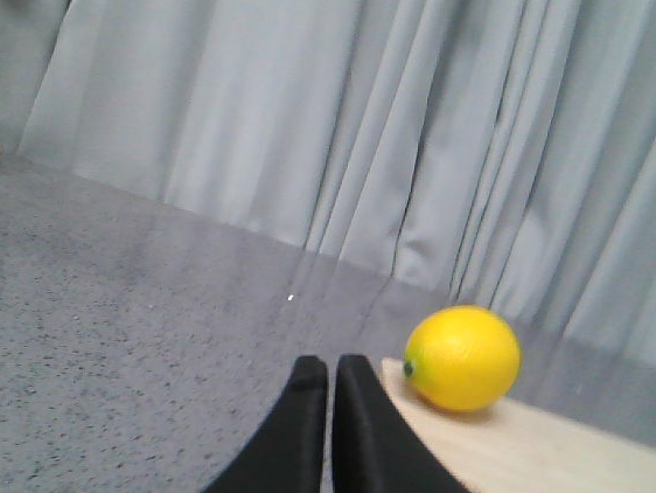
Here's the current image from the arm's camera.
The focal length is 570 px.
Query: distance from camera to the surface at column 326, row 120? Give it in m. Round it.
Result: Approx. 0.72 m
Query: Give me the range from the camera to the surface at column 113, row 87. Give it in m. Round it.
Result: Approx. 0.69 m
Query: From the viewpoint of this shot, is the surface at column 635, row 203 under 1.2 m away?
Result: Yes
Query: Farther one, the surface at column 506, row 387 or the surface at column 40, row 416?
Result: The surface at column 506, row 387
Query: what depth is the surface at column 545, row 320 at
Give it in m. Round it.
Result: Approx. 0.81 m
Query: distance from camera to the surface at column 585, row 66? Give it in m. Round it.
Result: Approx. 0.73 m
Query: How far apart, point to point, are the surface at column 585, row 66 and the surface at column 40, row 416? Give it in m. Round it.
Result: Approx. 0.72 m
